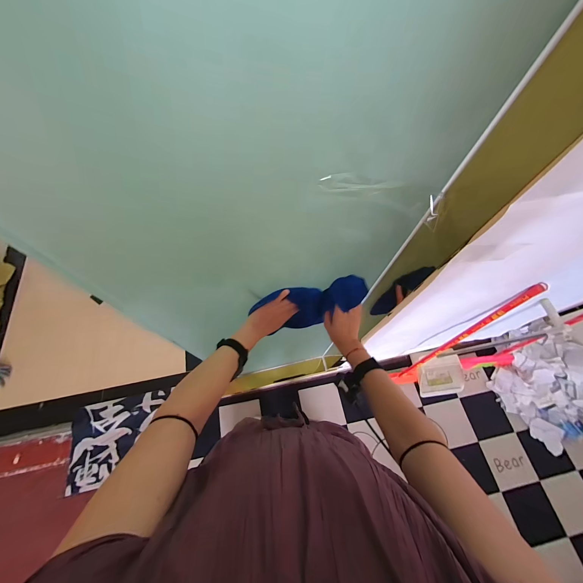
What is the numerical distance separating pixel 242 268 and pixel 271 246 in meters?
0.08

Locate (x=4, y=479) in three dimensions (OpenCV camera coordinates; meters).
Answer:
(-1.378, 0.902, 1.199)

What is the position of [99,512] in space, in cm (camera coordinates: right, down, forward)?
(-18.1, 20.9, 23.6)

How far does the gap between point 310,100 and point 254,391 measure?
4.268ft

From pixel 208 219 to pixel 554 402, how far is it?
6.319ft

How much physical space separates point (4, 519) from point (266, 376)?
129.7cm

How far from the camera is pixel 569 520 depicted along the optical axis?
123.2 cm

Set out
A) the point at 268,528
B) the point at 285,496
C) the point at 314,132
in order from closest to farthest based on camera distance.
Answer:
the point at 268,528 < the point at 285,496 < the point at 314,132

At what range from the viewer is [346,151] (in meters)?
0.47

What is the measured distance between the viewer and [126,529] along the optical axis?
22.2 centimetres

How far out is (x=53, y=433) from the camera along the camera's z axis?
1.32 m

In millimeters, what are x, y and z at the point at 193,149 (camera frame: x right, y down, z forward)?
(-164, -238, 419)

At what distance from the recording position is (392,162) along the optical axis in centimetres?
44.3

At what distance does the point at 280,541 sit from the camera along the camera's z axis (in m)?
0.20

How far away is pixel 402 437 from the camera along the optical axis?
0.41 m

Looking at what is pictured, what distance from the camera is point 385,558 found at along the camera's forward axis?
0.633ft

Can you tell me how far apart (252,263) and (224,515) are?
0.40m

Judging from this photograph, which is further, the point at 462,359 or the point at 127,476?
the point at 462,359

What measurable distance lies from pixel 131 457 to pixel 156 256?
0.28m

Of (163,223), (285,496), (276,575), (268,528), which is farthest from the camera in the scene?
(163,223)

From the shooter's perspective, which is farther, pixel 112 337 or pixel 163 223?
pixel 112 337

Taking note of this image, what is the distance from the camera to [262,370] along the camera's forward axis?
1.39 m

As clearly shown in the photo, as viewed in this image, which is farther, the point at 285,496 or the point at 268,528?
the point at 285,496
